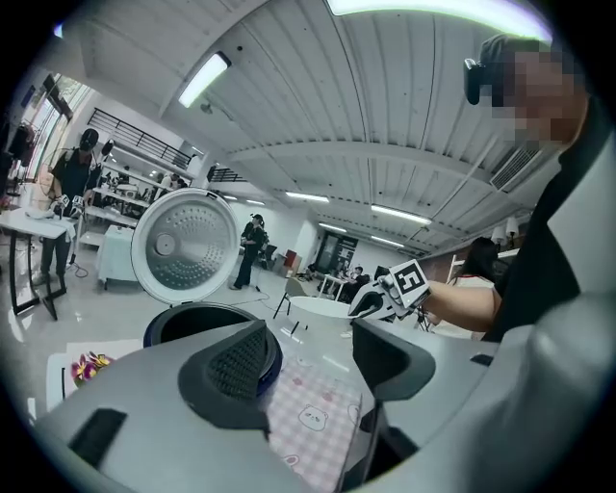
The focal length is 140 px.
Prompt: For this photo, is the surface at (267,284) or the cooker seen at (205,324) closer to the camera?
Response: the cooker seen at (205,324)

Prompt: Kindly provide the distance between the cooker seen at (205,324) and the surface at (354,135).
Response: 240 centimetres

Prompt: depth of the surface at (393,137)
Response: 142 centimetres

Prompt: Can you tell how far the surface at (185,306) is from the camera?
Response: 27 centimetres

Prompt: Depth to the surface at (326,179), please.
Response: 316 centimetres

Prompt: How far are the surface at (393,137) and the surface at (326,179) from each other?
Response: 186 centimetres

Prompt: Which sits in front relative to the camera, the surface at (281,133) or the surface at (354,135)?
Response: the surface at (354,135)

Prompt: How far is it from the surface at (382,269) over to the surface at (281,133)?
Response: 498 centimetres

